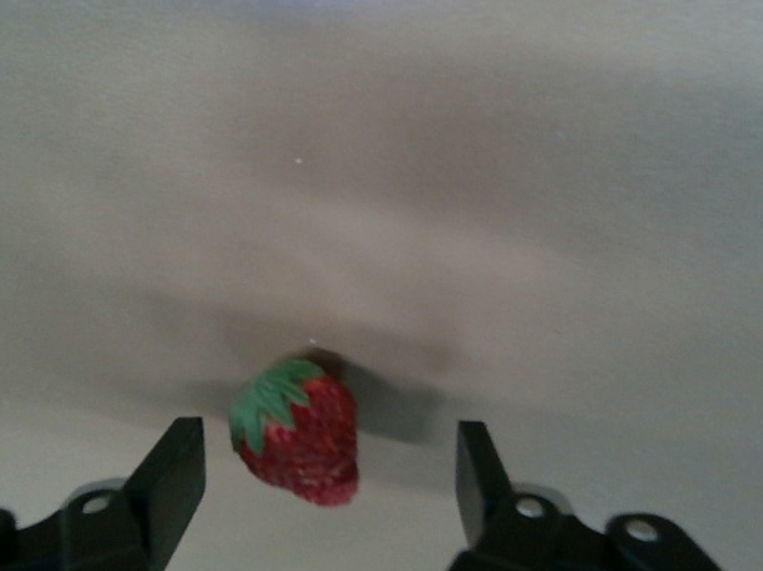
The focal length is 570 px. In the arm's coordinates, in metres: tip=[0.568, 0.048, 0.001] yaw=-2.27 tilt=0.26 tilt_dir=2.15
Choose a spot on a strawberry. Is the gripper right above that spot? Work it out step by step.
Strawberry: pixel (298, 430)
Going straight down, the gripper lands at: (335, 443)
Gap right in the image ≈ -0.006 m
Gap up in the image ≈ 0.018 m
Image right, in the arm's axes = (cos(yaw), sin(yaw)) = (cos(-2.27), sin(-2.27)) = (-0.644, -0.765)
Image up, in the arm's axes = (-sin(yaw), cos(yaw)) = (0.765, -0.644)
Move = gap right · image right + gap up · image up = -0.006 · (-0.644, -0.765) + 0.018 · (0.765, -0.644) = (0.018, -0.007) m
Target = tip + move = (0.568, 0.048) + (0.018, -0.007) = (0.586, 0.041) m
Distance to move = √(0.018² + (-0.007)²) = 0.019 m
Lined up (within 0.02 m)? 0.019 < 0.02, so yes
